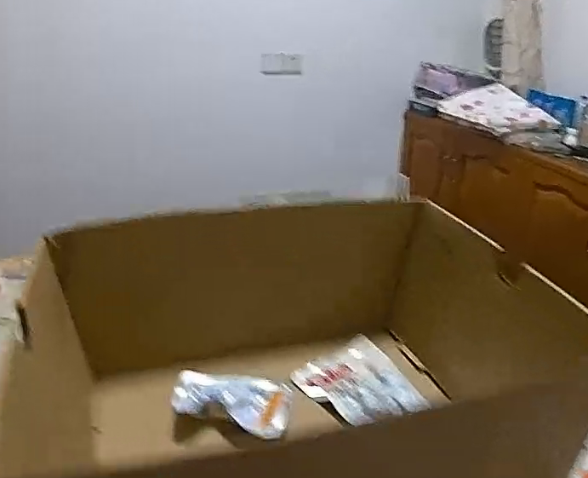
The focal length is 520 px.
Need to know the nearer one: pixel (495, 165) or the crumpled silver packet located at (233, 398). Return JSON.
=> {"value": "crumpled silver packet located at (233, 398)"}
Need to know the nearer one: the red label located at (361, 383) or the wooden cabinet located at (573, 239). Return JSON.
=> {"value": "red label"}
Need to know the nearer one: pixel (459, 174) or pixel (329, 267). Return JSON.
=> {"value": "pixel (329, 267)"}
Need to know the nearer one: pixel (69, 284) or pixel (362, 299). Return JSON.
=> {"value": "pixel (69, 284)"}
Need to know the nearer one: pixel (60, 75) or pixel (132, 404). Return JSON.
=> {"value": "pixel (132, 404)"}
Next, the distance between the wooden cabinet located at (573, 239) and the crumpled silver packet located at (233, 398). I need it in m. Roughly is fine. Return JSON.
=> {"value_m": 1.46}
